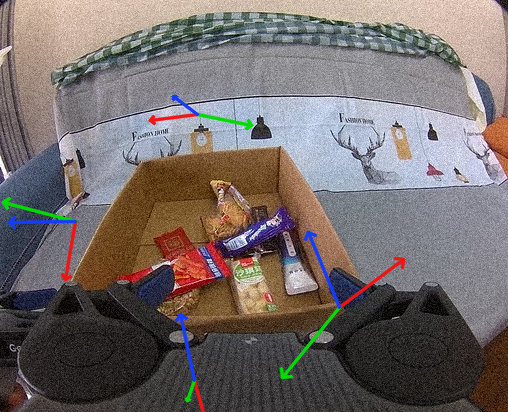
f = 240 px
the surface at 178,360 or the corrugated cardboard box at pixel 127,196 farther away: The corrugated cardboard box at pixel 127,196.
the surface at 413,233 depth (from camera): 40.1 cm.
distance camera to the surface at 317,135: 63.2 cm.
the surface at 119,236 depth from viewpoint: 31.6 cm.
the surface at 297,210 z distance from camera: 36.7 cm.
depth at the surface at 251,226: 35.0 cm.
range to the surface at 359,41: 56.1 cm.
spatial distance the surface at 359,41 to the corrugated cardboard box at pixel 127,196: 79.6 cm.
